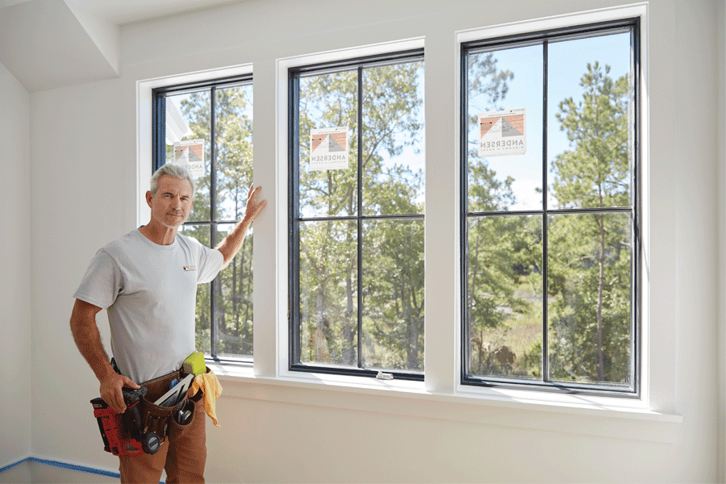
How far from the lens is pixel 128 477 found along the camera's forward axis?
6.33 ft

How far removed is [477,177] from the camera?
7.43 feet

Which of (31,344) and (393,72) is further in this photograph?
(31,344)

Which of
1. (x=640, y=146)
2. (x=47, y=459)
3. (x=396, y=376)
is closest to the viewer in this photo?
(x=640, y=146)

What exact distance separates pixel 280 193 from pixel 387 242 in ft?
2.11

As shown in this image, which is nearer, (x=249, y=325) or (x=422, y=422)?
(x=422, y=422)

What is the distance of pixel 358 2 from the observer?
2344mm

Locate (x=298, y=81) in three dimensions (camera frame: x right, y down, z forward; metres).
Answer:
(-0.36, -0.90, 2.62)

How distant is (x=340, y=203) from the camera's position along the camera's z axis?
2512mm

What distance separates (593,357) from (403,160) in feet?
4.22

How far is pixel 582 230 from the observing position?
2.10 m

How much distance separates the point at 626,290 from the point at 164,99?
9.17 feet

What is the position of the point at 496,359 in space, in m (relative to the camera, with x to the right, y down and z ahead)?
(0.64, 0.56, 2.23)

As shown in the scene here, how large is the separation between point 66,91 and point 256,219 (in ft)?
5.38

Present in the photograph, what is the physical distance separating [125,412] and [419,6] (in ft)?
7.27

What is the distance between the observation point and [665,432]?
1.87 metres

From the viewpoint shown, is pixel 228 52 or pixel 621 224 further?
pixel 228 52

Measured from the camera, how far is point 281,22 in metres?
2.50

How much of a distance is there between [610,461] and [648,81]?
159 cm

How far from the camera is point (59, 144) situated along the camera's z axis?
3012 mm

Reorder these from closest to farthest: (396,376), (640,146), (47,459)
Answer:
(640,146) < (396,376) < (47,459)

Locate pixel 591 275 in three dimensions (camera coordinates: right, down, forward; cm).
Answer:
(102, 15, 208)

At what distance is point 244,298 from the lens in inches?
106
